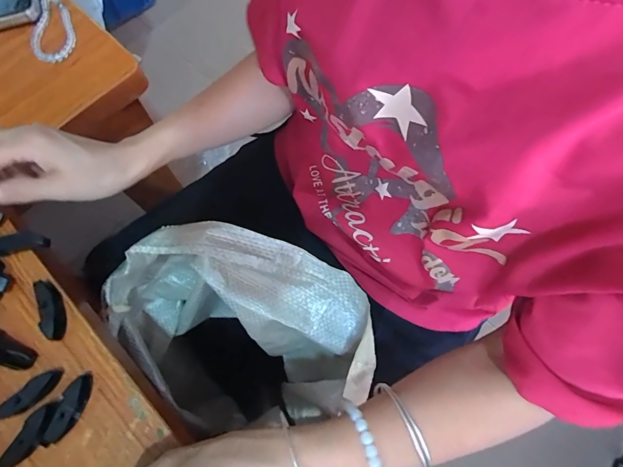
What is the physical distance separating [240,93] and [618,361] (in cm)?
35.2

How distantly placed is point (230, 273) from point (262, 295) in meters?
0.039

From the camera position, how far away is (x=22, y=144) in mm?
260

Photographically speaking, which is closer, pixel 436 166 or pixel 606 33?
pixel 606 33

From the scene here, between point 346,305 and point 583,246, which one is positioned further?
point 346,305

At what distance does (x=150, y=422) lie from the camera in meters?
0.269

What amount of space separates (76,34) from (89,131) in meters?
0.111

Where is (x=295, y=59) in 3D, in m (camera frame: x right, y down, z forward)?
(-0.014, -0.136, 0.276)

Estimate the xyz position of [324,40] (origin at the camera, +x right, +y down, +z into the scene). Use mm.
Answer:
(7, -119, 218)

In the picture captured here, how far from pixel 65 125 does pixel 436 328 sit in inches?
17.97

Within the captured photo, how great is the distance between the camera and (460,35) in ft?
0.512

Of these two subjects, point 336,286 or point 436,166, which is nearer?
point 436,166

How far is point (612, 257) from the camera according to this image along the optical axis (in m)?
0.186

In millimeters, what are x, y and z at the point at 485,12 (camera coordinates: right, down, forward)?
(68, -88, 145)

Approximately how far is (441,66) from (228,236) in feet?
0.743

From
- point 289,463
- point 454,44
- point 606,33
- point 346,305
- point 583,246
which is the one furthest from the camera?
point 346,305

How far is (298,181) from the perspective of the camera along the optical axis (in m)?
0.378

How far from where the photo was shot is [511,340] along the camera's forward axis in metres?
0.251

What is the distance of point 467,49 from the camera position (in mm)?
158

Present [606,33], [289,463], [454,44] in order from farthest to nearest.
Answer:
[289,463] > [454,44] > [606,33]

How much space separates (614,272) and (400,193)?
0.154 meters

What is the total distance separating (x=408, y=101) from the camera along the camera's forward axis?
210 millimetres

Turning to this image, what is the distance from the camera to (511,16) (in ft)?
0.461
